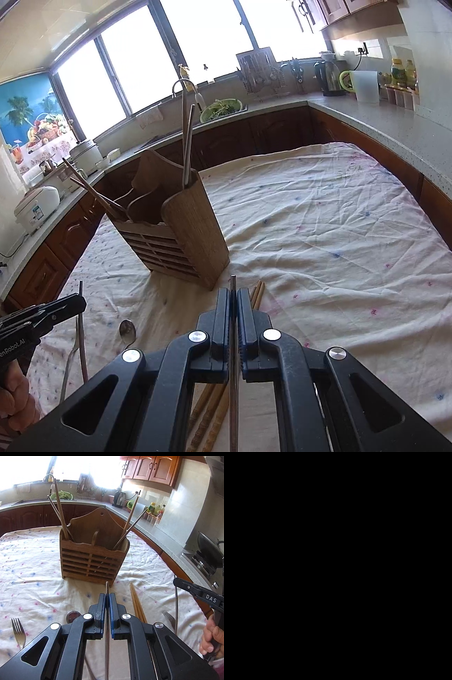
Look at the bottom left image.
Comparing how far the wooden slatted utensil holder @ (92, 561) and the spot at pixel (142, 532) are from the camera, the farther is the spot at pixel (142, 532).
The spot at pixel (158, 530) sits 84 centimetres from the camera.
Checking the spot at pixel (84, 592) against the spot at pixel (147, 488), the one with less depth is the spot at pixel (84, 592).
The z-distance from the camera to the spot at pixel (100, 527) is 24 centimetres.
From the lens, the spot at pixel (80, 646) is about 4 centimetres away.
